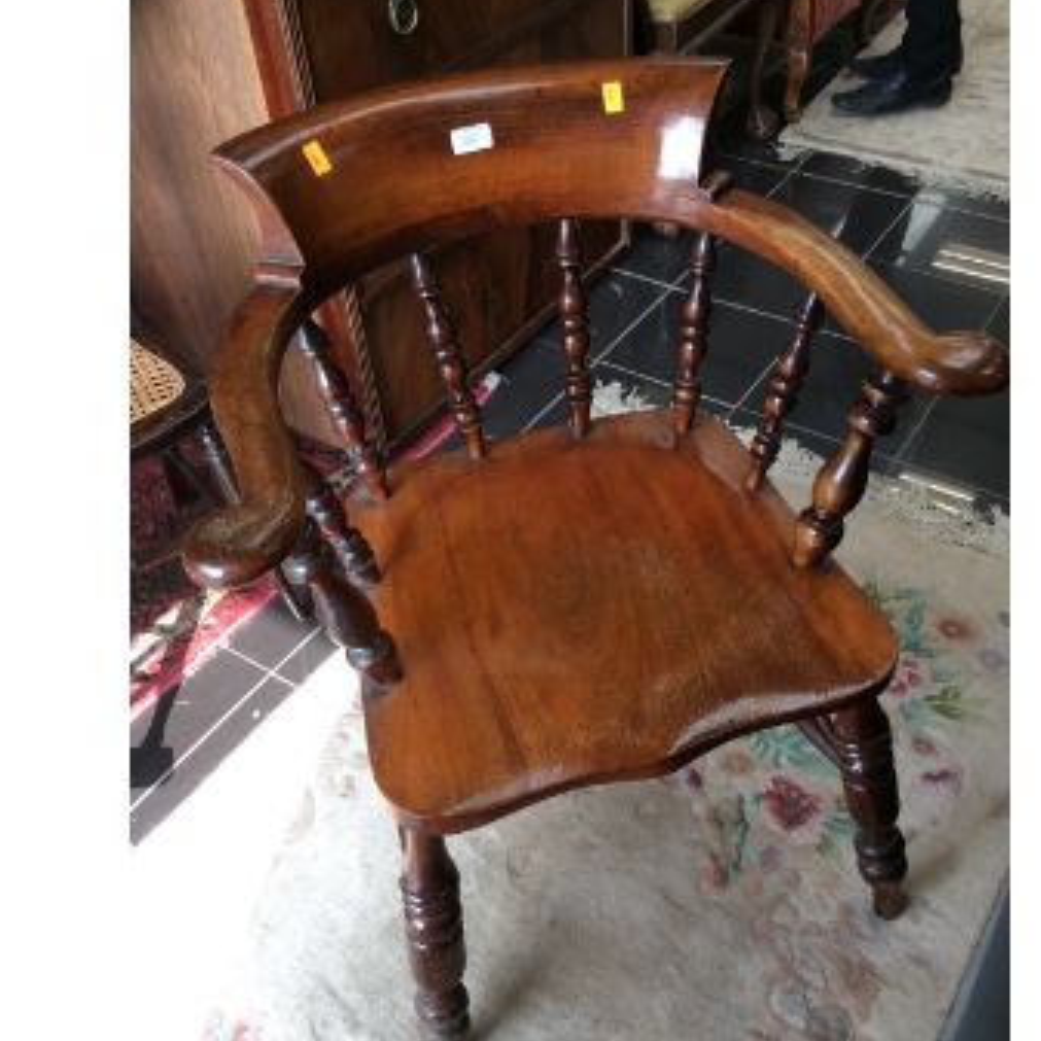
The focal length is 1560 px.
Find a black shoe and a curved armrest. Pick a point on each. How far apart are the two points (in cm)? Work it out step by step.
Black shoe: pixel (894, 97), depth ~ 351.0 cm
Curved armrest: pixel (251, 449), depth ~ 121.0 cm
Offset in the image plane ~ 135.4 cm
Depth offset = 351.0 - 121.0 = 230.0 cm
Total distance = sqrt(offset in the image plane**2 + depth offset**2) = sqrt(135.4**2 + 230.0**2) = 266.9 cm
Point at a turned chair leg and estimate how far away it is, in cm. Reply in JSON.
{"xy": [437, 949], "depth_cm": 150.0}
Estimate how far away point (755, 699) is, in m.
1.37
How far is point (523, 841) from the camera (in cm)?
184.8
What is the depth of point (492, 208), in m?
1.50
